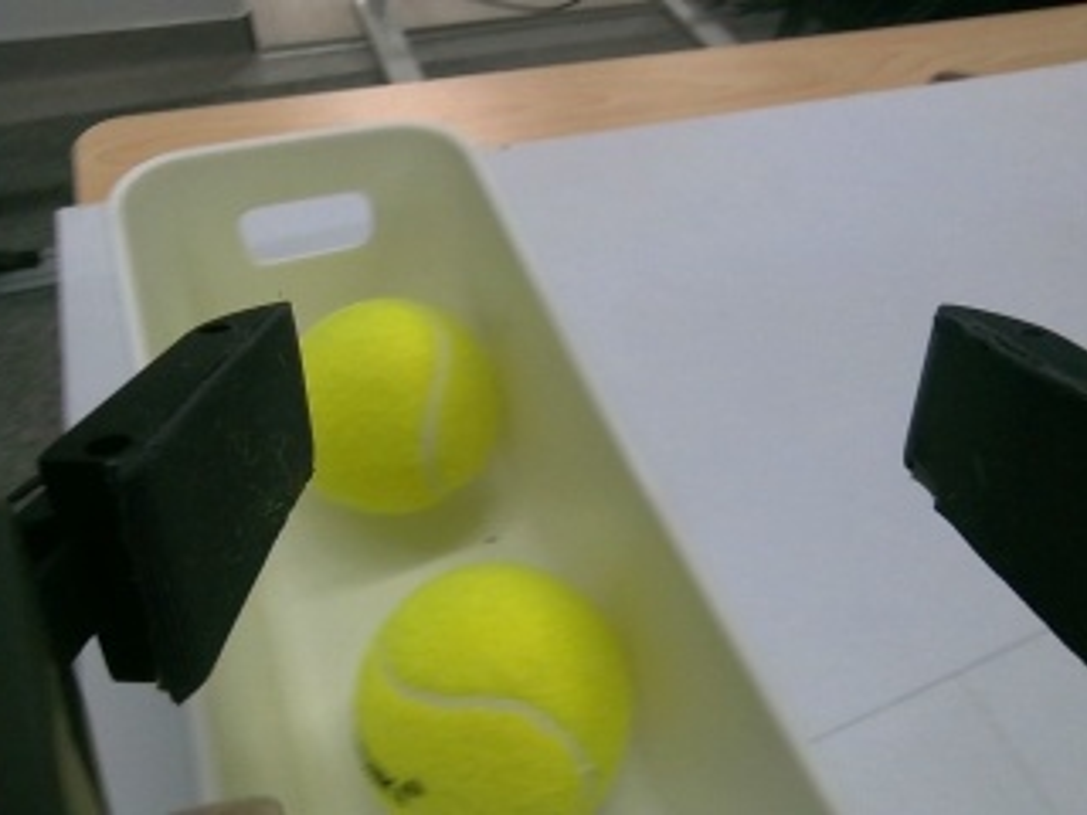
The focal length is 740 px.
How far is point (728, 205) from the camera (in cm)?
37.0
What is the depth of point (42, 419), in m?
1.027
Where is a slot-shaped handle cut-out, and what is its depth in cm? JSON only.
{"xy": [290, 229], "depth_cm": 32.4}
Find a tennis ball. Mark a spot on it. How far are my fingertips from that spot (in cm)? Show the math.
Where the fingertips would meet: at (596, 375), depth ≈ 10.8 cm
Tennis ball: at (490, 694), depth ≈ 16.6 cm
Ahead = object depth - fingertip depth = 16.6 - 10.8 = 5.8 cm
Right of the fingertips ≈ -2.1 cm
Down from the fingertips ≈ 6.9 cm
Distance = √(ahead² + right² + down²) = √(5.8² + (-2.1)² + 6.9²) = 9.3 cm
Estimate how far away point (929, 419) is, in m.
0.095
